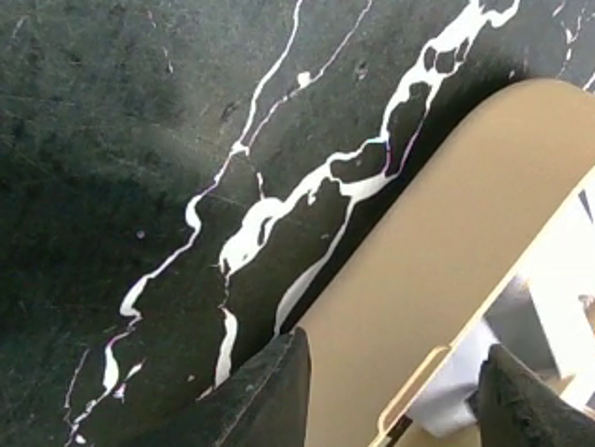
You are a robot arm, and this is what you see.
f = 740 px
Relative to the camera, pixel (299, 378) sits at a depth of 13.6 cm.
Relative to the camera, pixel (366, 196) sits at a depth of 19.0 cm.
Relative to the camera, pixel (89, 310) sits at a depth of 15.4 cm.
